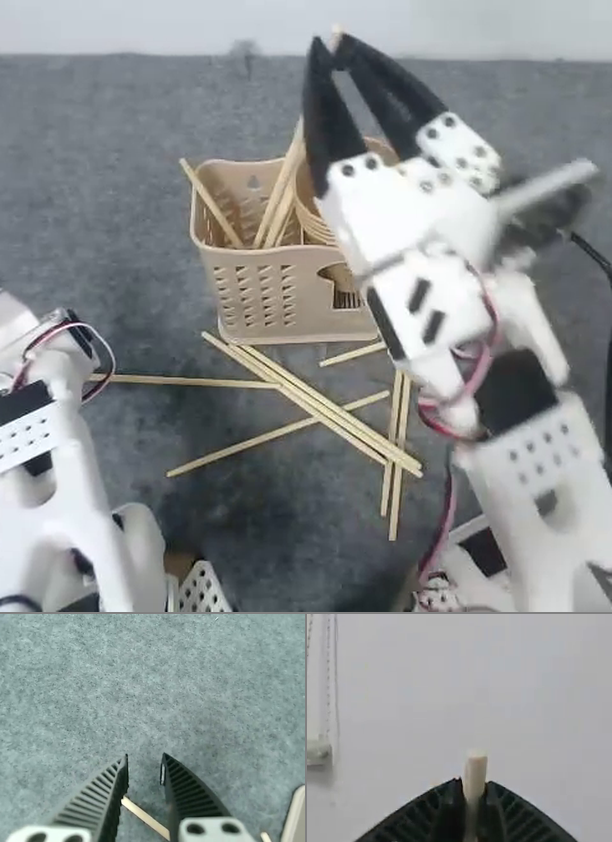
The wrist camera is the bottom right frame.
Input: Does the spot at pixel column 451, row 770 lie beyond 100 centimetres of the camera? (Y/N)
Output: N
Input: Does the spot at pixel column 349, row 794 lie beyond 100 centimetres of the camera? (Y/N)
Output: N
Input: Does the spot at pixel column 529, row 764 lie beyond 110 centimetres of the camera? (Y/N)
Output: N
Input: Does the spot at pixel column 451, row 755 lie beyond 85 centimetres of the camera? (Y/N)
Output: N
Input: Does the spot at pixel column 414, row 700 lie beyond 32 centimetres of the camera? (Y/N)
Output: Y
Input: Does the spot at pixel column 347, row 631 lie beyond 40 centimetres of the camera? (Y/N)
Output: Y
